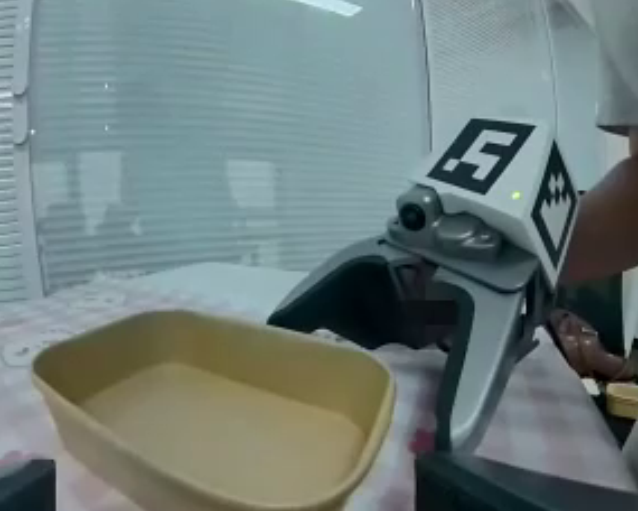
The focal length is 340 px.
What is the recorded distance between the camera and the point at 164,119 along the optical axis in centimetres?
65.0

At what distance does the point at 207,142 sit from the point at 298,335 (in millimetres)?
640

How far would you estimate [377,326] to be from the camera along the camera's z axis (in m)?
0.256

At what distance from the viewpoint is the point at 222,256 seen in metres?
0.756

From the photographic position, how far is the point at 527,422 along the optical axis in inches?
7.44

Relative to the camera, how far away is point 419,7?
103.7 cm

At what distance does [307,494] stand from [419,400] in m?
0.115

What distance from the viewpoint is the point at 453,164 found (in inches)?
8.23

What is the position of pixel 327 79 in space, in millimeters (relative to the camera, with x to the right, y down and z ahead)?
(35, -464, 865)

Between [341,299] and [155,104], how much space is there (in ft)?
2.089

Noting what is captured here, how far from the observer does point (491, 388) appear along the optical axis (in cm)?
13.6

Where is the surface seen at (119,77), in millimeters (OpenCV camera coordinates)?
(-390, -383, 586)

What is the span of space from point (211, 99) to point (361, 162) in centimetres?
43.9

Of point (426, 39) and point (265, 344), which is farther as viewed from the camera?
point (426, 39)

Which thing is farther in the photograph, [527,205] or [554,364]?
[554,364]

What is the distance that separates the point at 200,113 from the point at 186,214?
0.227m

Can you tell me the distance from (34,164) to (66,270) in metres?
0.224

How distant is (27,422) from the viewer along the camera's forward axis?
0.442ft

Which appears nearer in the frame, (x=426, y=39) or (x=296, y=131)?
(x=296, y=131)

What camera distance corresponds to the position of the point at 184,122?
2.213 ft

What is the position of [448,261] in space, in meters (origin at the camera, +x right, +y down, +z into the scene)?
(0.076, 0.002, 0.198)

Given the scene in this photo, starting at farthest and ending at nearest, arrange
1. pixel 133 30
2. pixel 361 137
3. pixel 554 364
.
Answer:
pixel 361 137, pixel 133 30, pixel 554 364

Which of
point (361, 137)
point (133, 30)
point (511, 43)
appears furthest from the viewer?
point (511, 43)
